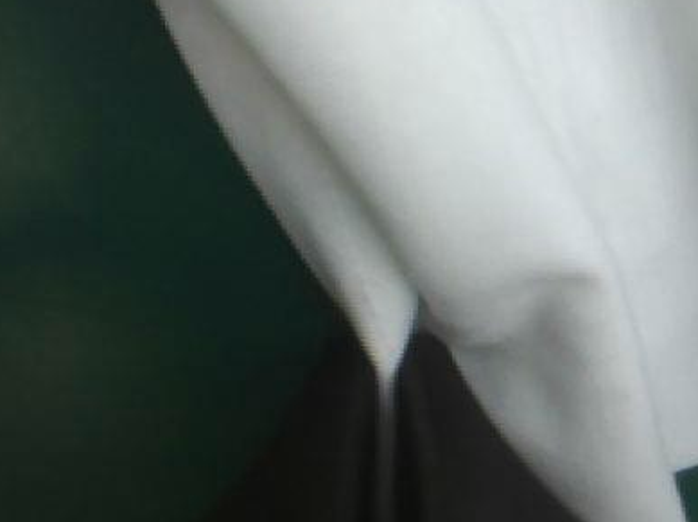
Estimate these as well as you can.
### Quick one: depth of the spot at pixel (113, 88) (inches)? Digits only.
3.9

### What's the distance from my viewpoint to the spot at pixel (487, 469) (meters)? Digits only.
0.085

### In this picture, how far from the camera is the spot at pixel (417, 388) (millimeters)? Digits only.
101

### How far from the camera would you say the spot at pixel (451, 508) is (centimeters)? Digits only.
7.9

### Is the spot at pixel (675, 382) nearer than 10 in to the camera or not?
yes

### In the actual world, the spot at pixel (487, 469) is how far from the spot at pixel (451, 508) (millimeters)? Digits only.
8

